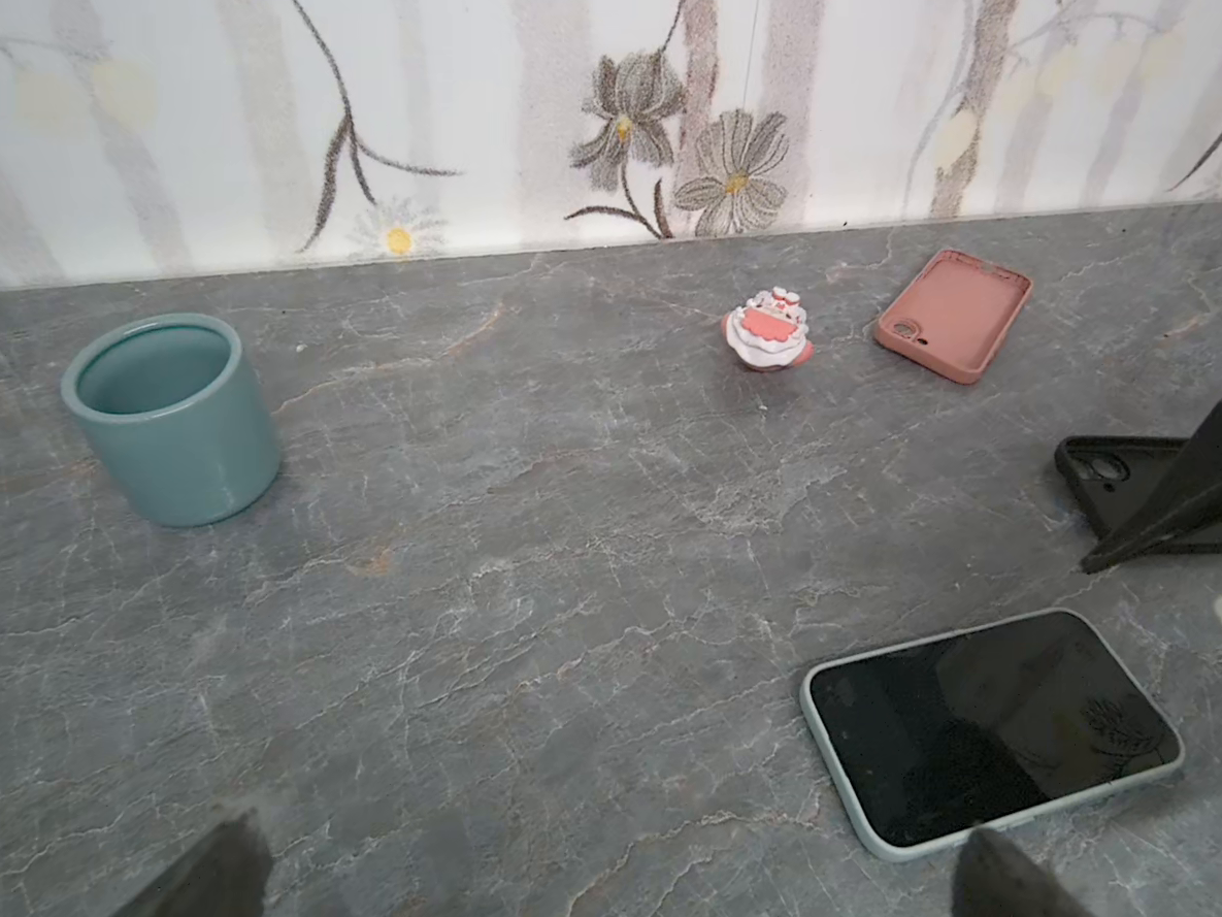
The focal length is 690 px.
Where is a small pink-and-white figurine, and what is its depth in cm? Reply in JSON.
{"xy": [766, 340], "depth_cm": 42.8}
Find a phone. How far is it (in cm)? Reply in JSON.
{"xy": [1000, 722], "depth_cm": 29.5}
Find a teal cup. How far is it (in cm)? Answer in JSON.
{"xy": [121, 392], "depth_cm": 34.0}
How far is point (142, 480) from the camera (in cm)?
32.2
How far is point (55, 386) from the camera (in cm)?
42.1
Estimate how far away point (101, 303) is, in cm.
47.9
